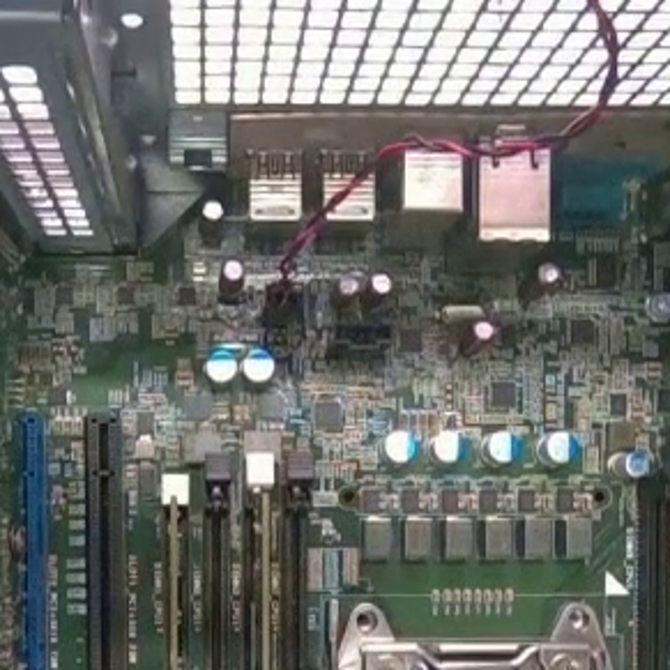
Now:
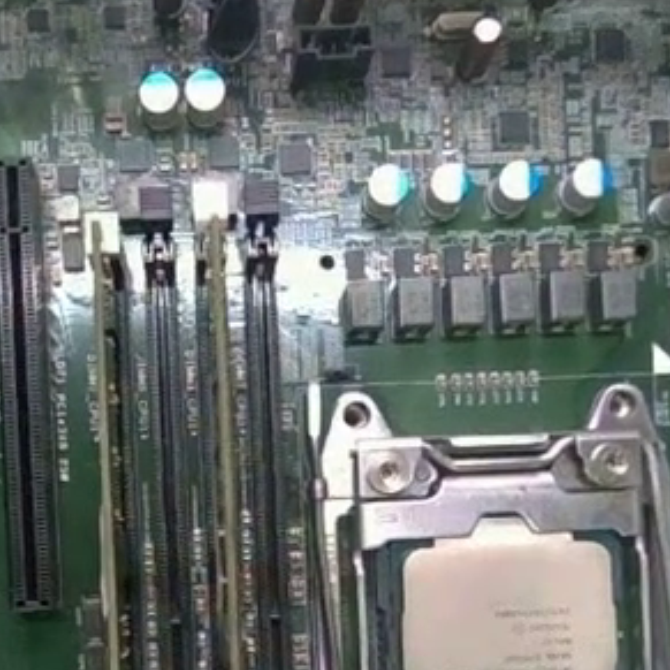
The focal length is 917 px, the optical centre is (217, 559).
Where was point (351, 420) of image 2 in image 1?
[362, 623]
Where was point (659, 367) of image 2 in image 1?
[610, 589]
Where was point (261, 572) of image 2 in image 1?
out of view
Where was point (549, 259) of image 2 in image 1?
[525, 502]
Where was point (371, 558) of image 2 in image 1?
out of view
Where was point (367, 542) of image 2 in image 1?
out of view
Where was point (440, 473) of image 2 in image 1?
out of view
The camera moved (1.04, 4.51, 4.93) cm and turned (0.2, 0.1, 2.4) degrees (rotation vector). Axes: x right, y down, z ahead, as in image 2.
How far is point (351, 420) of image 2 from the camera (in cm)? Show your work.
In image 1: (362, 623)
Lens distortion: small
With the camera's turn undone = (362, 623) rotated by (-0.2, -0.1, -2.4) degrees = (363, 620)
Shift in y = 620 - 420 = 200 px
Pixels from centre = 620 - 559 = 61 px
Depth = (focal length · move down - pixels from centre · move ahead) / shift = (917 · 4.51 - 61 · 4.93) / 200 = (4135.67 - 300.73) / 200 = 3834.94 / 200 = 19.2 cm
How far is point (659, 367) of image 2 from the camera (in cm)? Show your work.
In image 1: (610, 589)
Lens distortion: small
With the camera's turn undone = (610, 589) rotated by (-0.2, -0.1, -2.4) degrees = (609, 576)
Shift in y = 576 - 367 = 209 px
Pixels from centre = 576 - 559 = 17 px
Depth = (focal length · move down - pixels from centre · move ahead) / shift = (917 · 4.51 - 17 · 4.93) / 209 = (4135.67 - 83.81) / 209 = 4051.86 / 209 = 19.4 cm
